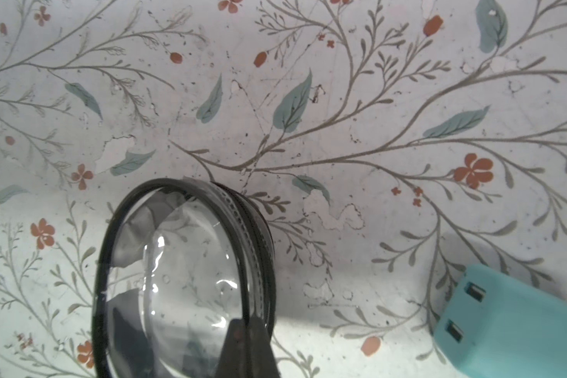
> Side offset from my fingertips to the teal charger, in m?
Right 0.100 m.
